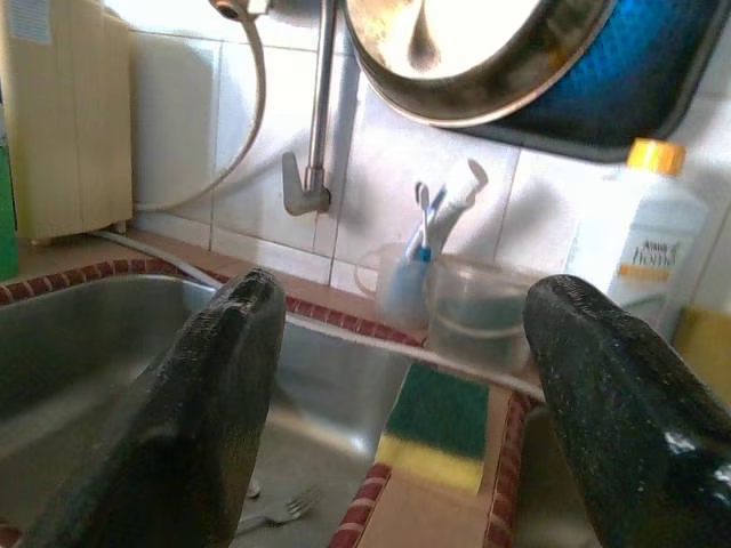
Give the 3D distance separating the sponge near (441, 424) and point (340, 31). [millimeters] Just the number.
419

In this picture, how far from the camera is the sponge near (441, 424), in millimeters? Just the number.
312

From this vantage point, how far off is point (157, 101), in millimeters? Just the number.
618

